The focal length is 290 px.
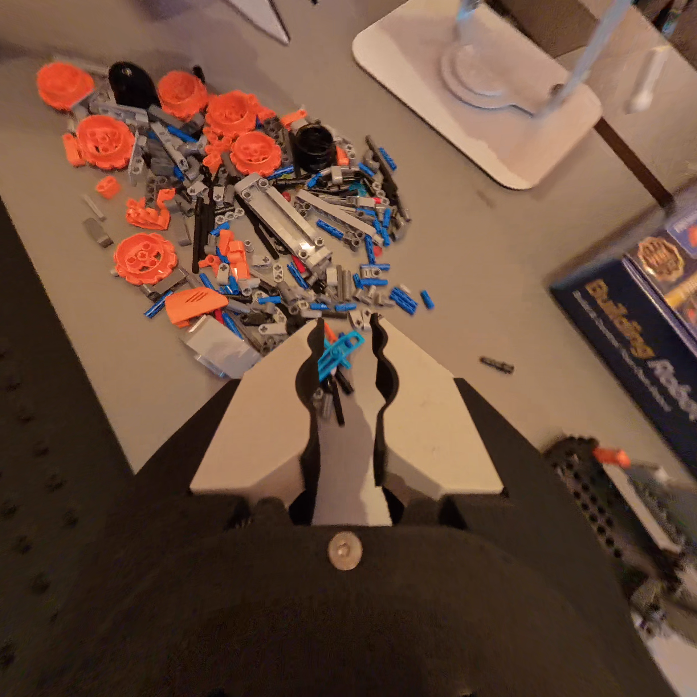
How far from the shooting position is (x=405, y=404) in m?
0.084

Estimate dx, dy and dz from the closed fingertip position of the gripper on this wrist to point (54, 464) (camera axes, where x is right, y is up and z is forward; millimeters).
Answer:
(-167, -80, 13)

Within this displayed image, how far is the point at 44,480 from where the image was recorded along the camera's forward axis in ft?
0.534

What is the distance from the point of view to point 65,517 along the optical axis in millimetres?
160

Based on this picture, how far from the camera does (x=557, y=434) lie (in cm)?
22.3

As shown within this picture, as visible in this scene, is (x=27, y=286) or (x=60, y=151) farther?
(x=60, y=151)

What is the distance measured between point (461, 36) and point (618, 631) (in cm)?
44.2

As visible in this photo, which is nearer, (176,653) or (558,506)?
(176,653)

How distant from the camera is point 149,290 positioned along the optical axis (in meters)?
0.200

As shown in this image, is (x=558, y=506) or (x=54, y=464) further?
(x=54, y=464)

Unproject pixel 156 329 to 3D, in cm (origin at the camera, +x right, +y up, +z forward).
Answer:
(-13.6, 1.4, 20.7)

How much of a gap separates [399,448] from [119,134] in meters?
0.306

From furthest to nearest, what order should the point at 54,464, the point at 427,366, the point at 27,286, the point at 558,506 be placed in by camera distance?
the point at 27,286, the point at 54,464, the point at 427,366, the point at 558,506

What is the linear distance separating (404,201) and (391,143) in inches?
2.51

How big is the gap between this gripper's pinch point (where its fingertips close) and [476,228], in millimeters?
178

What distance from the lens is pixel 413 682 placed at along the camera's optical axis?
1.46 inches

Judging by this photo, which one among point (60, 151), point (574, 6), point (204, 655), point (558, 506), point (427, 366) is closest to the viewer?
point (204, 655)

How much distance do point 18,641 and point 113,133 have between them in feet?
1.051

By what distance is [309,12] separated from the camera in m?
0.291

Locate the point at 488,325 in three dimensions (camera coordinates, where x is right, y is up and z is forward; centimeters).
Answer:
(11.3, 1.9, 23.7)

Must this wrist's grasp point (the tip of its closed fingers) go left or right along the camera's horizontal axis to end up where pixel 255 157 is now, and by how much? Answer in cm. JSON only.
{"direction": "left", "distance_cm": 7.6}

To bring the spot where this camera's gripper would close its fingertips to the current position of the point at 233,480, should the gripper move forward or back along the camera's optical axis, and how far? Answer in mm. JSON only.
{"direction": "back", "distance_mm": 88}

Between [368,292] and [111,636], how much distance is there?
0.690 ft

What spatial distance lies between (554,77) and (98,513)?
53.1 centimetres

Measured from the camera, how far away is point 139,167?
225mm

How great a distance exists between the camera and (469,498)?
0.202 ft

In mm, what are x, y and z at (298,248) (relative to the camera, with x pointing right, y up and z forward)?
(-38, 75, 221)
